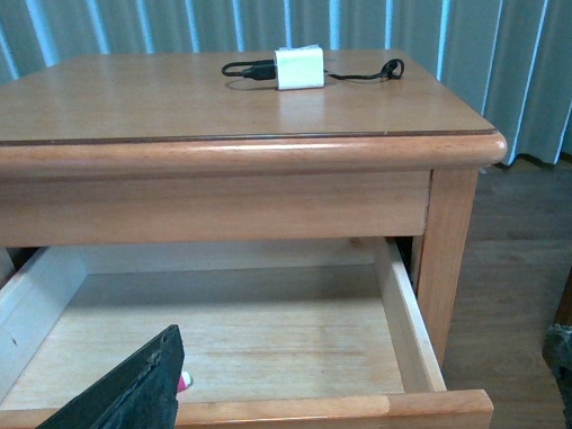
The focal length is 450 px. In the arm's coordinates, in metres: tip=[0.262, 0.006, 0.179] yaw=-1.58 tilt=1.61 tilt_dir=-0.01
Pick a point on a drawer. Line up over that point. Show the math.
Drawer: pixel (339, 337)
Going straight down, the gripper lands: below the image
Gap right in the image ≈ 0.001 m
Gap up in the image ≈ 0.253 m
Image right, in the arm's axes = (cos(yaw), sin(yaw)) = (cos(-1.58), sin(-1.58)) = (-0.009, -1.000)
Image up, in the arm's axes = (-sin(yaw), cos(yaw)) = (1.000, -0.009)
Move = gap right · image right + gap up · image up = 0.001 · (-0.009, -1.000) + 0.253 · (1.000, -0.009) = (0.253, -0.003) m
Target = tip + move = (0.262, 0.006) + (0.253, -0.003) = (0.515, 0.003) m
Length of the move = √(0.253² + (-0.003)²) = 0.253 m
Lined up already (within 0.02 m)? 0.253 ≥ 0.02, so no
